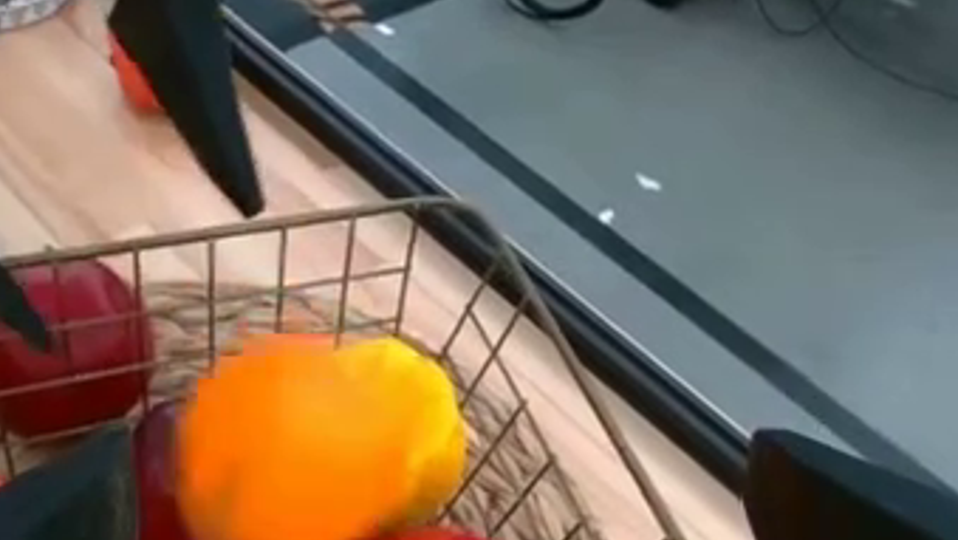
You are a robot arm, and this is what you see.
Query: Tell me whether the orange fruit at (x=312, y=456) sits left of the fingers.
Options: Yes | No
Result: Yes
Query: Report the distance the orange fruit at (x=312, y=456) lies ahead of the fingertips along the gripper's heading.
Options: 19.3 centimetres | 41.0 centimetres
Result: 19.3 centimetres
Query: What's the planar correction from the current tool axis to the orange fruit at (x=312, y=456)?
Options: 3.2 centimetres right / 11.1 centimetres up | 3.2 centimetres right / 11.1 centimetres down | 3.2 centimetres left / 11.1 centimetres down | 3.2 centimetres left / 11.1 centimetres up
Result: 3.2 centimetres left / 11.1 centimetres down
